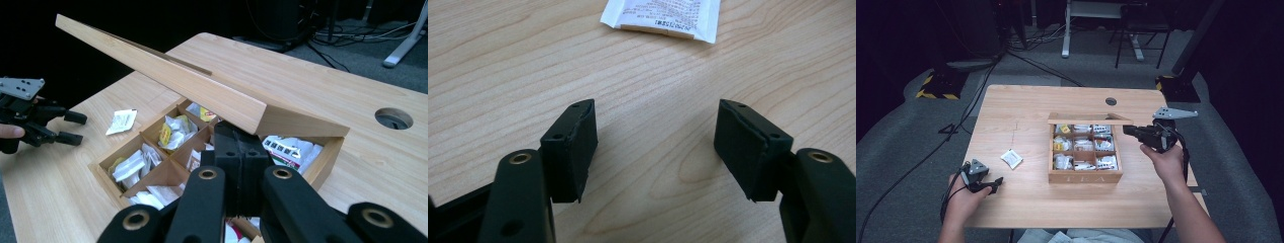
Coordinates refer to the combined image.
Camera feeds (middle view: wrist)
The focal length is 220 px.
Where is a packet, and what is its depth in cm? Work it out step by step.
Location: (662, 17)
Edges: (601, 21), (718, 21)
Size in the image = 718 - 601 = 117 px
True size ≈ 7.0 cm
Depth = focal length * true size / size in the image = 220 * 7.0 / 117 = 13.2 cm
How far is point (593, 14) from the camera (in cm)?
13.8
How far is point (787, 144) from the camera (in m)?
0.065
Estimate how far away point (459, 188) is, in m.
0.097
